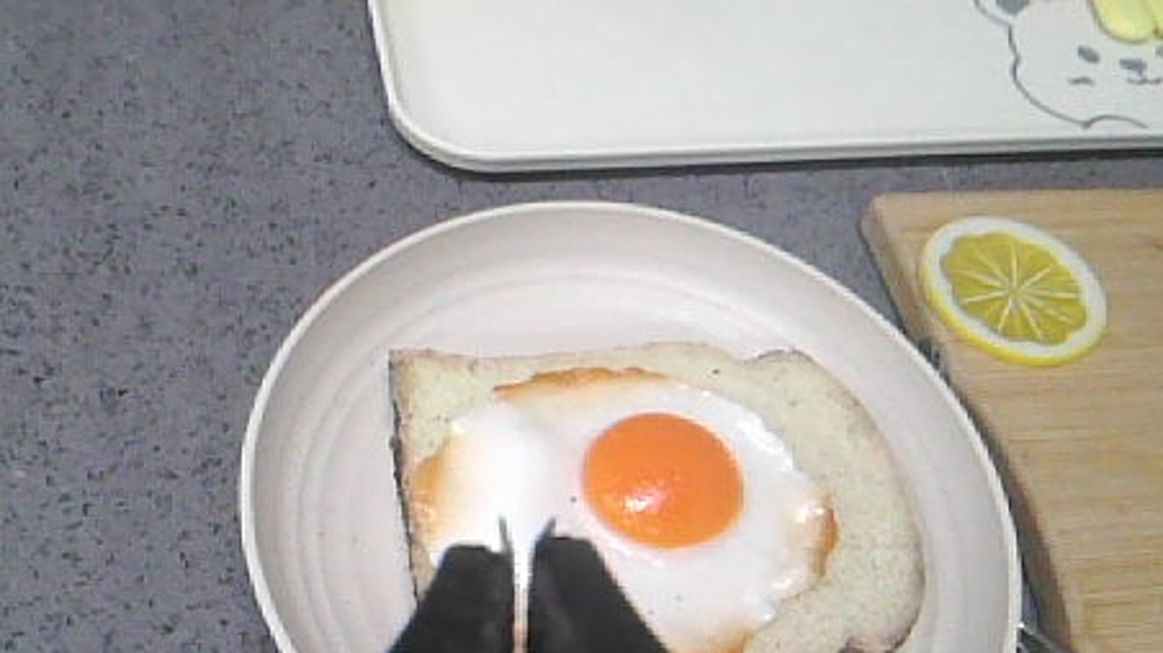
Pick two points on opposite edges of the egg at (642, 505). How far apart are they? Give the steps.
Physical size ≈ 10.0 cm
Endpoints: (454, 423), (815, 581)
Apparent size = √((815 - 454)² + (581 - 423)²) = 394 px
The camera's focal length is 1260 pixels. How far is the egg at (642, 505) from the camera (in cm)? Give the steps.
Depth = focal length × physical size / apparent size = 1260 × 10.0 / 394 = 32.0 cm
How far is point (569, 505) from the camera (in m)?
0.318
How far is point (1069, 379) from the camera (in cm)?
38.3
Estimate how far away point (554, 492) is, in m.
0.318
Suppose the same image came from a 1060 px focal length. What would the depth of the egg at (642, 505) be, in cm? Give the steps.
Depth = focal length × physical size / apparent size = 1060 × 10.0 / 394 = 26.9 cm
